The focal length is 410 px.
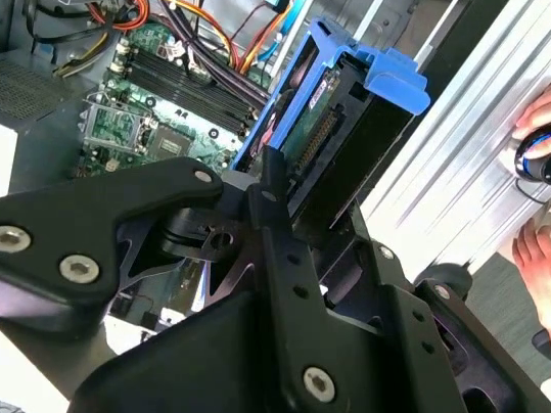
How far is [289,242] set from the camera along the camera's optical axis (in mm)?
97

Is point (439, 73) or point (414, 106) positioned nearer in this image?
point (414, 106)

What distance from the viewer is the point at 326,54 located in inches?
5.66

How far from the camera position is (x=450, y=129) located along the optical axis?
45.3cm

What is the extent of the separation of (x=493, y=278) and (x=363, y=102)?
1766 mm

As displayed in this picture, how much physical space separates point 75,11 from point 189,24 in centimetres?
14.4

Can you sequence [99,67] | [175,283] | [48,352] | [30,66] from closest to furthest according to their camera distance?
[48,352], [30,66], [99,67], [175,283]

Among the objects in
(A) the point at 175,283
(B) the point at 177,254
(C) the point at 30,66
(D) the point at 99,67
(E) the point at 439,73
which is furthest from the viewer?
(A) the point at 175,283

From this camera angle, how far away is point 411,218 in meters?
0.51

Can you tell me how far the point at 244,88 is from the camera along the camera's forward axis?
0.35m

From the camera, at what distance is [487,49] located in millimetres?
411

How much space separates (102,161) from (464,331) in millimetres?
448

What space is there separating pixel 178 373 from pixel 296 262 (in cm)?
3.9

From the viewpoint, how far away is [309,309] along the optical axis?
0.258ft

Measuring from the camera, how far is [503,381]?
0.306 feet

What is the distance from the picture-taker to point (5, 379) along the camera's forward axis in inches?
2.65

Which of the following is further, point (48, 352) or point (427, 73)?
point (427, 73)

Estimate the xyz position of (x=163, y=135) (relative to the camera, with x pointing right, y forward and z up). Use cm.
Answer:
(-12.5, 45.0, 7.9)

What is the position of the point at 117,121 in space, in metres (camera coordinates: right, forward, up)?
(-0.175, 0.445, 0.094)

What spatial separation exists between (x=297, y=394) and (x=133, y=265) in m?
0.06

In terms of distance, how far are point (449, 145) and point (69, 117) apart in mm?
406

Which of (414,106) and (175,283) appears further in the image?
(175,283)

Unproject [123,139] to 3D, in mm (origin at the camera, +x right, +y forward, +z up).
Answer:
(-172, 456, 76)
